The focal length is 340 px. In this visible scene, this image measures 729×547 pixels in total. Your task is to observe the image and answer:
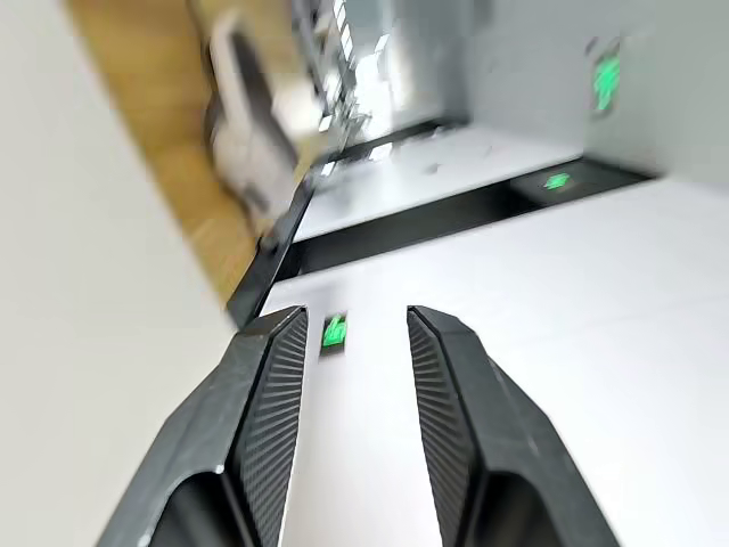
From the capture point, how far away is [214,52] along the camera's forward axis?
494 millimetres

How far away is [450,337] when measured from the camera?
0.075 m

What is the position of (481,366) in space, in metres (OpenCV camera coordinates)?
(0.024, 0.014, 0.068)

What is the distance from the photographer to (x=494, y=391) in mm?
64

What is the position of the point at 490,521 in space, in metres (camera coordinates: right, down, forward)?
(0.022, 0.039, 0.059)

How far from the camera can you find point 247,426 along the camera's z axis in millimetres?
59

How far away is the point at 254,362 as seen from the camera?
0.069m

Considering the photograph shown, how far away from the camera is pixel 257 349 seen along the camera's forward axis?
0.072m

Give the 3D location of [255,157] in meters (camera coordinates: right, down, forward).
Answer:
(-0.156, -0.199, 0.507)

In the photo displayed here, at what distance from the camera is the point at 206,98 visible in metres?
0.485

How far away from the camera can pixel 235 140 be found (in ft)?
1.618

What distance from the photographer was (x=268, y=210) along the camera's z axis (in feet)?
1.897
